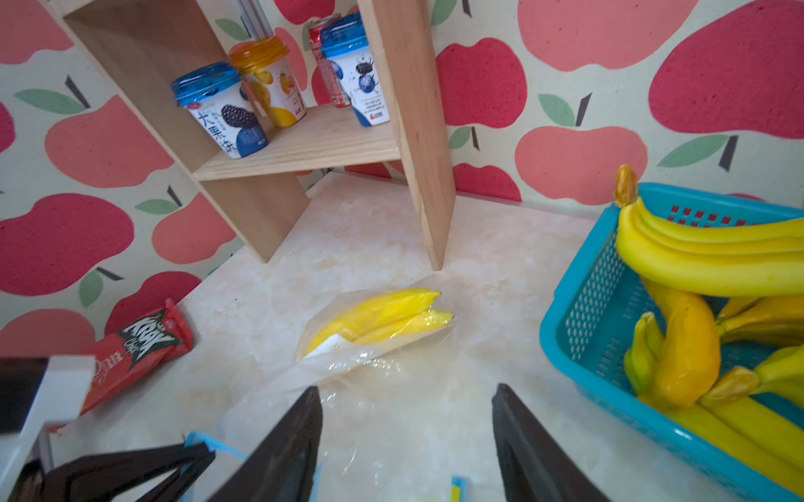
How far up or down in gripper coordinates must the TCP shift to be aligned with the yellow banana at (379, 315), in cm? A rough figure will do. Down by 15 cm.
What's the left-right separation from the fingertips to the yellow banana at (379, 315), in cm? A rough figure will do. Left by 3 cm.
